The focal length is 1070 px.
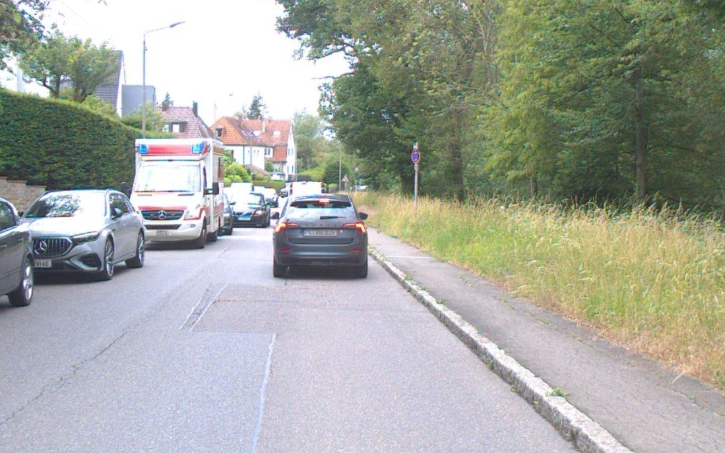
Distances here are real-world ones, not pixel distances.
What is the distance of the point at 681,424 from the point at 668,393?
107 cm

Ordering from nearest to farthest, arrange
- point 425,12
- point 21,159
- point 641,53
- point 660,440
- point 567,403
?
point 660,440
point 567,403
point 641,53
point 21,159
point 425,12

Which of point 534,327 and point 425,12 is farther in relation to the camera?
point 425,12

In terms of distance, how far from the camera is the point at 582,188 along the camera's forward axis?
33921 mm

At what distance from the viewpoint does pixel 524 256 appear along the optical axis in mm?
16868

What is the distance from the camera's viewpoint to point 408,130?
4725 cm

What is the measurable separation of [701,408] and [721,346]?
135 cm

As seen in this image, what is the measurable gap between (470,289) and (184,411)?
919 centimetres

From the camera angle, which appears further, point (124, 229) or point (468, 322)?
point (124, 229)

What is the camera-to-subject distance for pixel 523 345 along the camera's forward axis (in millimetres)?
10121

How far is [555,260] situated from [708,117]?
882cm

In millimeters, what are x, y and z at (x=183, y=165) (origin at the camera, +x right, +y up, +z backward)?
(-4773, 1560, -28228)

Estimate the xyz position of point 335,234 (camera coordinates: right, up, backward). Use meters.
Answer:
(-0.46, -0.13, -18.24)

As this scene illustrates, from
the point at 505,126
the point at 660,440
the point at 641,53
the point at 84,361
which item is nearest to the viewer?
the point at 660,440

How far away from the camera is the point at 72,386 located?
8.21 meters

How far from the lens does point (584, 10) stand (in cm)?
2615

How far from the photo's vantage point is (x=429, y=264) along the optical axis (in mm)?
21294

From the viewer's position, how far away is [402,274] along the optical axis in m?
19.0

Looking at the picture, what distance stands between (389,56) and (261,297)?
30.0m

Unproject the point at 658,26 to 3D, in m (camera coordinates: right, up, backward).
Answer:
(5.80, 3.76, -20.97)

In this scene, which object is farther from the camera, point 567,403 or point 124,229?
point 124,229

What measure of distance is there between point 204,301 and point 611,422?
8732mm

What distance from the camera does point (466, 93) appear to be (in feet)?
130
